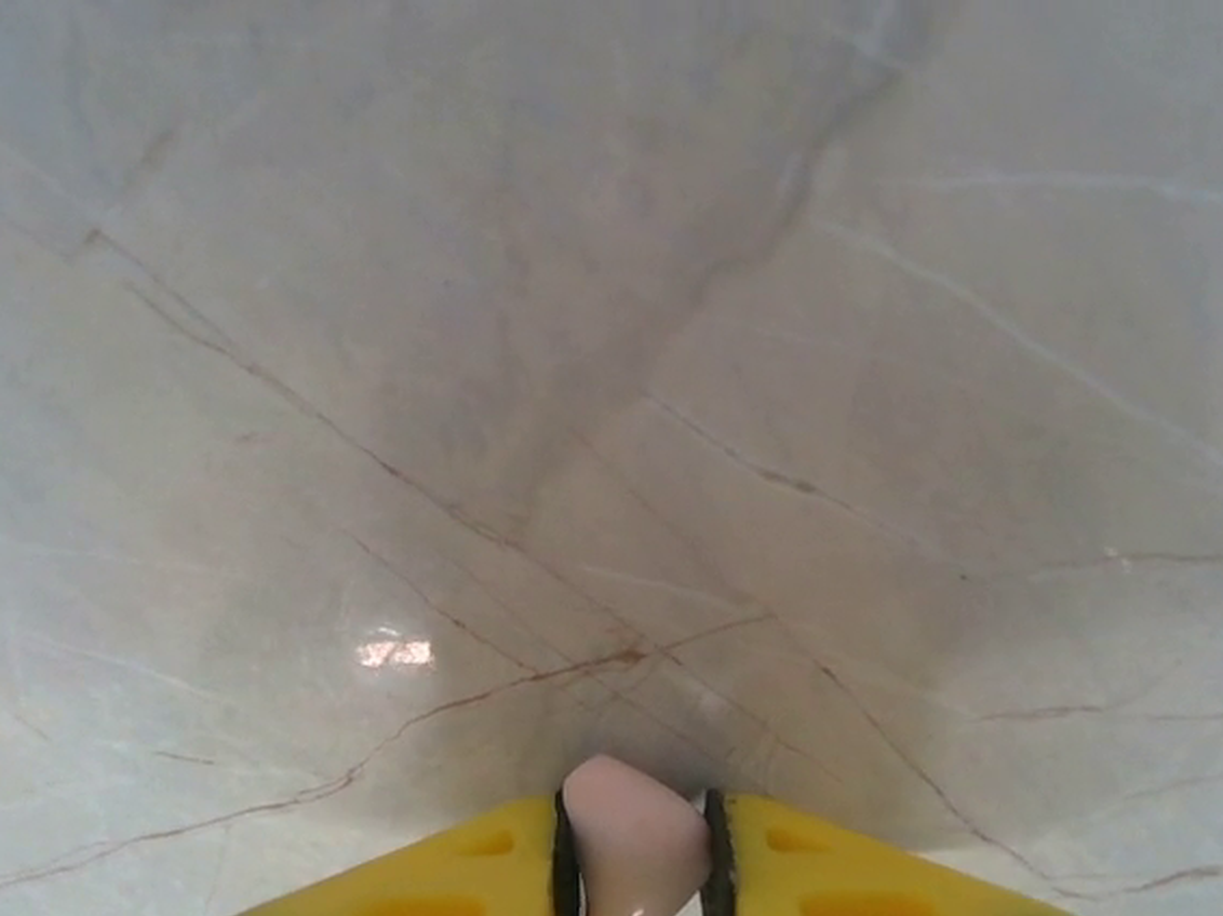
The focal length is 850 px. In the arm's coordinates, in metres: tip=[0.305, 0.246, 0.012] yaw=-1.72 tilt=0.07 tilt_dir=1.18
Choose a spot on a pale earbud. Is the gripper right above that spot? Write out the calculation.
Pale earbud: at (640, 837)
Going straight down, the gripper lands at: (640, 841)
Gap right in the picture ≈ 0.000 m
Gap up in the picture ≈ 0.007 m
Picture right, in the arm's axes = (cos(yaw), sin(yaw)) = (cos(-1.72), sin(-1.72)) = (-0.149, -0.989)
Picture up, in the arm's axes = (-sin(yaw), cos(yaw)) = (0.989, -0.149)
Move = gap right × picture right + gap up × picture up = 0.000 × (-0.149, -0.989) + 0.007 × (0.989, -0.149) = (0.007, -0.001) m
New position = tip + move = (0.305, 0.246) + (0.007, -0.001) = (0.312, 0.245) m
Distance to move = √(0.007² + (-0.001)²) = 0.007 m
Lined up (within 0.02 m)? 0.007 < 0.02, so yes
